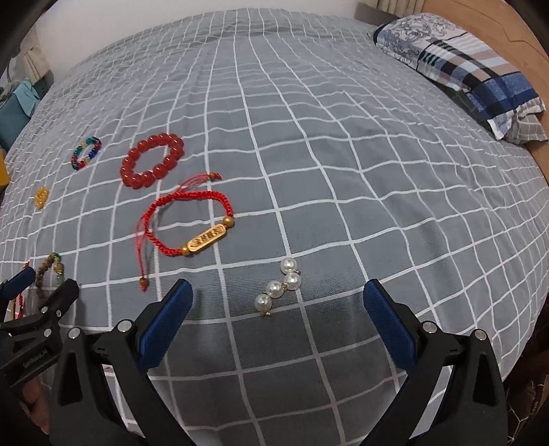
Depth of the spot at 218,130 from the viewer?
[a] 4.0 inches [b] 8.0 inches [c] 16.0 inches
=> b
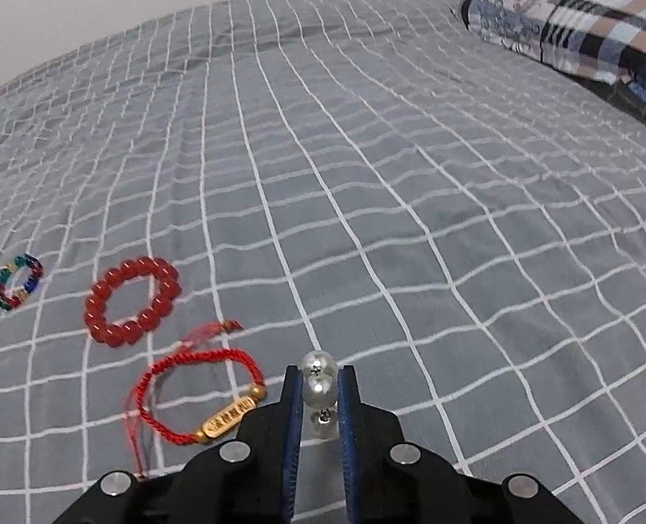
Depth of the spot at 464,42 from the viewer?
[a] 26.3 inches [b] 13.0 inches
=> a
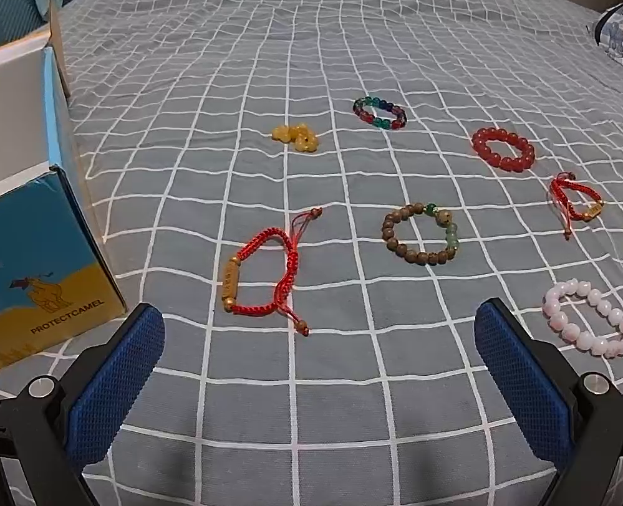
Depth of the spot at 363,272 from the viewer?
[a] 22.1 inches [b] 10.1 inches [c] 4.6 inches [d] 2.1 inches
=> b
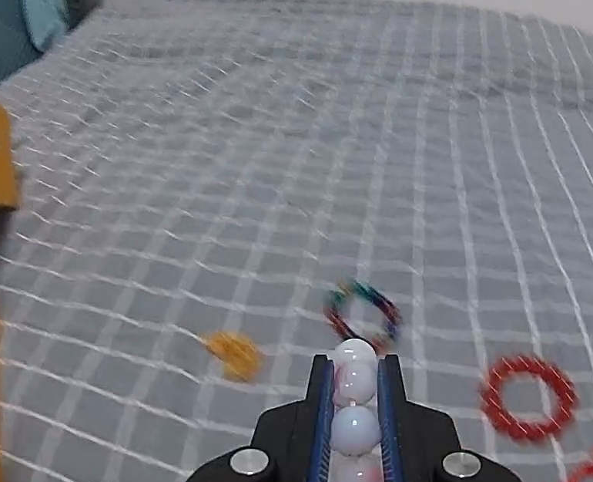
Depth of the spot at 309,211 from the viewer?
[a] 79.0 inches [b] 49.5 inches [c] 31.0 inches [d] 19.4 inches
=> d
